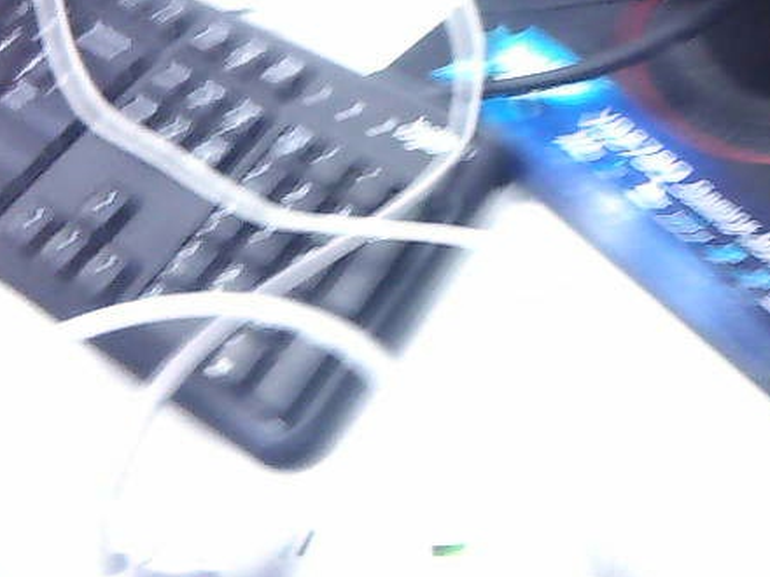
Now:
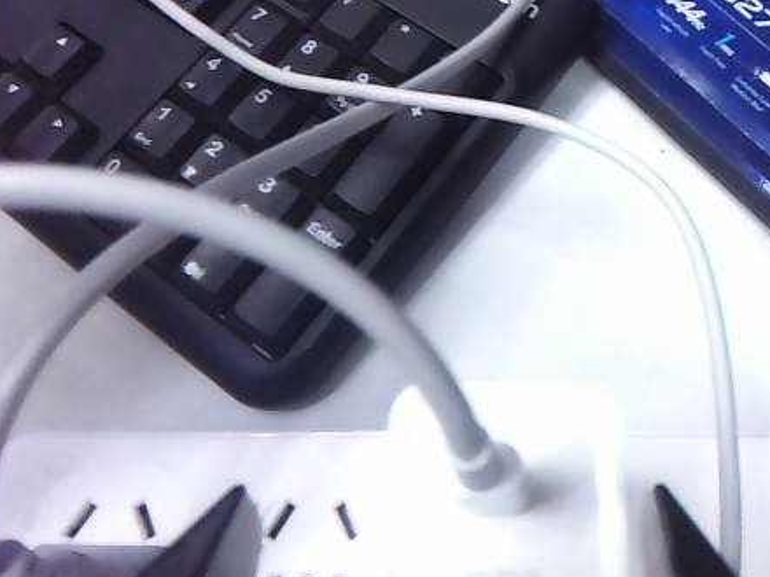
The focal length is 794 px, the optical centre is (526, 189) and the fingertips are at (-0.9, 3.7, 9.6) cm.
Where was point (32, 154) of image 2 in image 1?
[92, 286]
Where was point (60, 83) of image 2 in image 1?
[110, 229]
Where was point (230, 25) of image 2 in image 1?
[243, 176]
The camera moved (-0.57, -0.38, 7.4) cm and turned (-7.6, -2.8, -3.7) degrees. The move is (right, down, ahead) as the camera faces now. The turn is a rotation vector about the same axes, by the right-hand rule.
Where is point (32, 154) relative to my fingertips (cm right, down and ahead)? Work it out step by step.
Match in image 1: (92, 286)
Lens distortion: small
Corrected for the turn = (92, 286) rotated by (7.6, 2.8, 3.7) degrees = (141, 153)
Shift in x = 141 - 32 = 109 px
Pixels from centre = 141 - 526 = -385 px
Depth = (focal length * move right - pixels from centre * move ahead) / shift = (794 * (-0.57) - (-385) * 7.4) / 109 = (-452.58 - (-2849)) / 109 = 2396.42 / 109 = 22.0 cm
Right of the camera = (x - centre x) * depth / focal length = (32 - 526) * 22.0 / 794 = -13.7 cm
Down from the camera = (y - centre y) * depth / focal length = (154 - 189) * 22.0 / 794 = -1.0 cm
Offset = (right, down, depth) - fingertips = (-13.7, -1.0, 22.0) - (-0.9, 3.7, 9.6) = (-12.8, -4.7, 12.4) cm
Is that point where the fingertips would close? no
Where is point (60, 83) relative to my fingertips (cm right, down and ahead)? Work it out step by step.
Match in image 1: (110, 229)
Lens distortion: small
Corrected for the turn = (110, 229) rotated by (7.6, 2.8, 3.7) degrees = (158, 99)
Shift in x = 158 - 60 = 98 px
Pixels from centre = 158 - 526 = -368 px
Depth = (focal length * move right - pixels from centre * move ahead) / shift = (794 * (-0.57) - (-368) * 7.4) / 98 = (-452.58 - (-2723.2)) / 98 = 2270.62 / 98 = 23.2 cm
Right of the camera = (x - centre x) * depth / focal length = (60 - 526) * 23.2 / 794 = -13.6 cm
Down from the camera = (y - centre y) * depth / focal length = (83 - 189) * 23.2 / 794 = -3.1 cm
Offset = (right, down, depth) - fingertips = (-13.6, -3.1, 23.2) - (-0.9, 3.7, 9.6) = (-12.7, -6.8, 13.6) cm
Is that point where the fingertips would close? no
